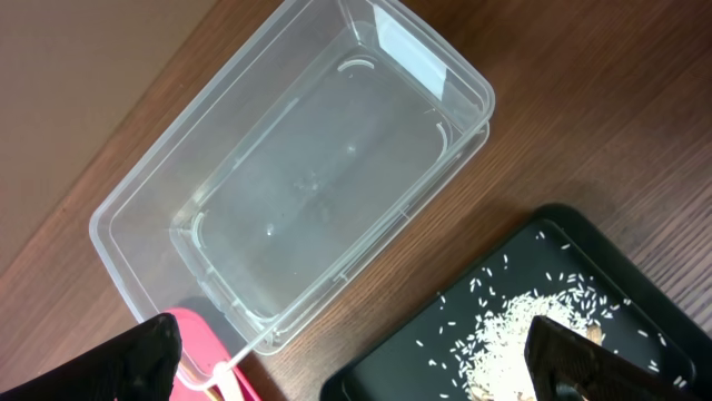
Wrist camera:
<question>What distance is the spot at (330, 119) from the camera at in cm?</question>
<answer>37.7 cm</answer>
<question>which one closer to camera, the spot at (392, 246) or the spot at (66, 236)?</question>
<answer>the spot at (392, 246)</answer>
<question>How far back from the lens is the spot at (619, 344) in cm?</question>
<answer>28.9 cm</answer>
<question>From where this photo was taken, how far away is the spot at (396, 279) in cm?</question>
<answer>34.2 cm</answer>
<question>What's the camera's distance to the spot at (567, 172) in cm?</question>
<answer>31.6 cm</answer>
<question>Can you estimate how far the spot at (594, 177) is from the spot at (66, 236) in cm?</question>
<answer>59.6 cm</answer>
